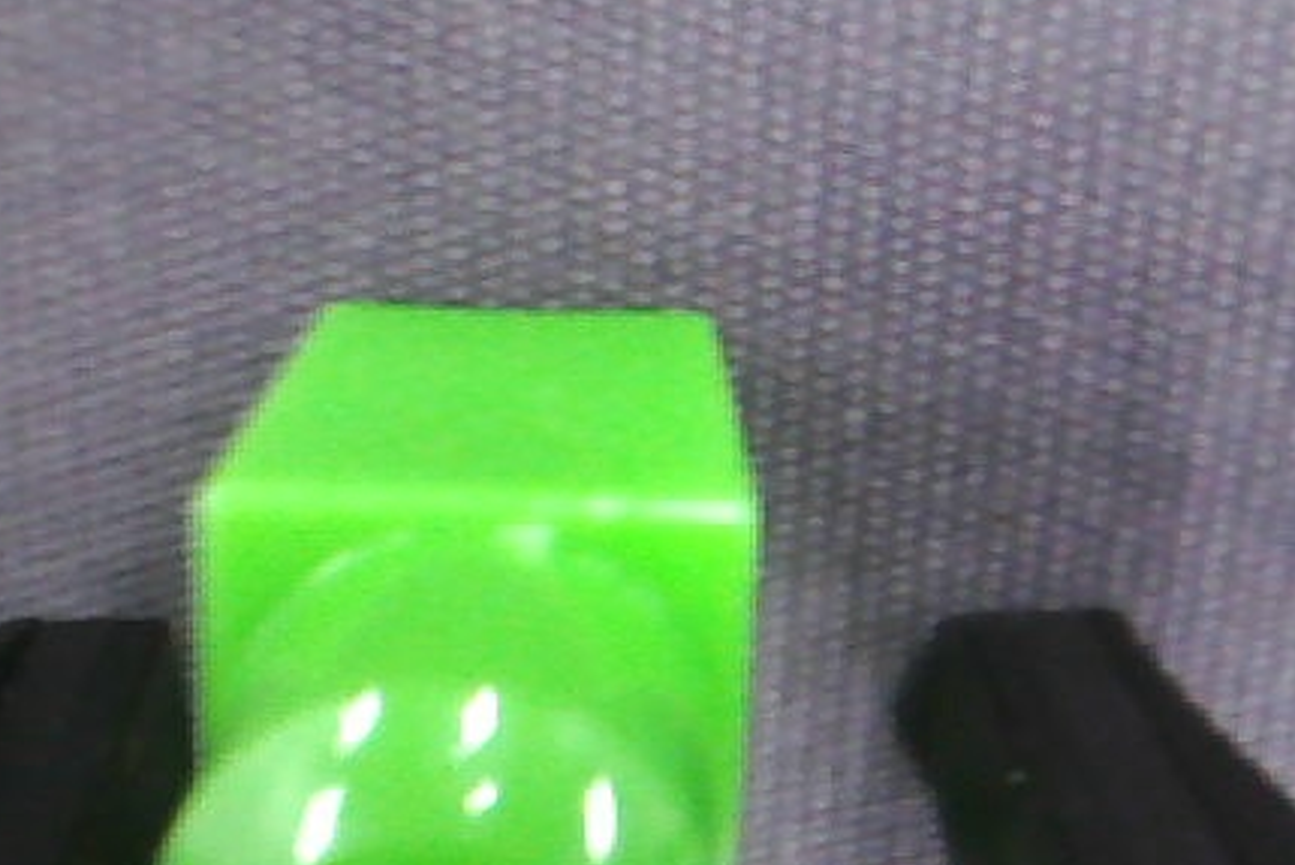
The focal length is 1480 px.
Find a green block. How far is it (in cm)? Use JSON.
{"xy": [486, 462], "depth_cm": 8.7}
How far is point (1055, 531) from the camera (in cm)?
11.6
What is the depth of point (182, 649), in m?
0.118
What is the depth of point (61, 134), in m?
0.112
